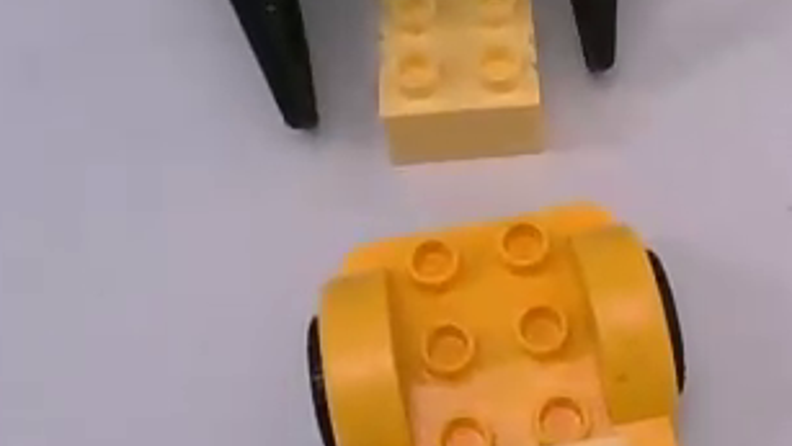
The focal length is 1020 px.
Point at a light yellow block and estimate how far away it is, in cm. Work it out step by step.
Position in the image: (455, 37)
Edges: (381, 72), (535, 56)
Apparent size = √((535 − 381)² + (72 − 56)²) = 155 px
Real size ≈ 3.1 cm
Distance from the camera = focal length × real size ÷ apparent size = 1020 × 3.1 ÷ 155 = 20.4 cm
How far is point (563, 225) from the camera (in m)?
0.181
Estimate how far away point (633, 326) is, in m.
0.162
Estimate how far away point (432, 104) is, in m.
0.198
